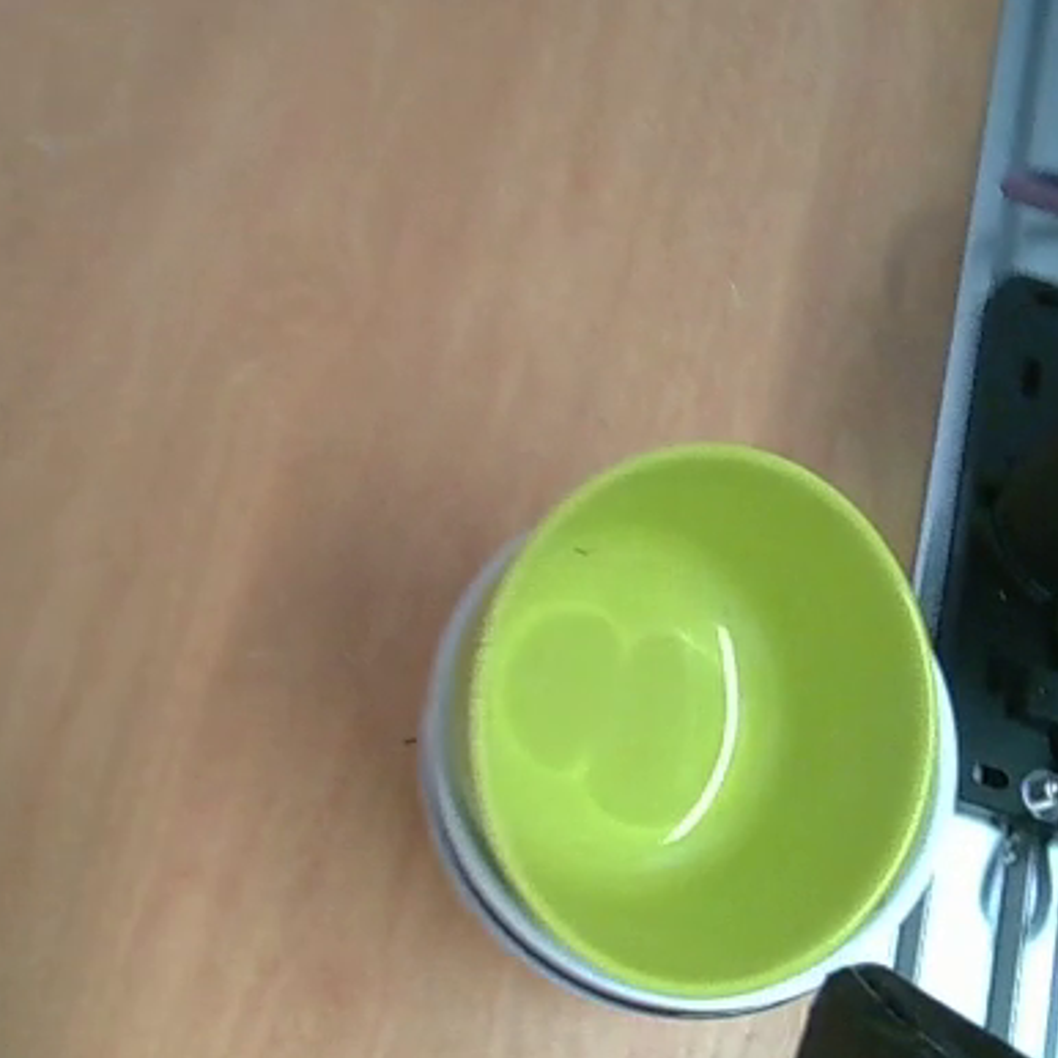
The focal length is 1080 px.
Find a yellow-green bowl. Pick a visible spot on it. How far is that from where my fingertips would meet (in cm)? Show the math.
Where the fingertips would meet: pixel (393, 1021), depth ≈ 9.5 cm
Yellow-green bowl: pixel (703, 711), depth ≈ 26.4 cm
Ahead = object depth − fingertip depth = 26.4 − 9.5 = 16.9 cm
Right of the fingertips ≈ 7.7 cm
Down from the fingertips ≈ -1.7 cm
Straight-line distance = √(ahead² + right² + down²) = √(16.9² + 7.7² + (-1.7)²) = 18.6 cm
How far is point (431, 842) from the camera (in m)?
0.316
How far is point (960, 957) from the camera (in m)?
0.316
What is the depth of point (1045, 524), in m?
0.325
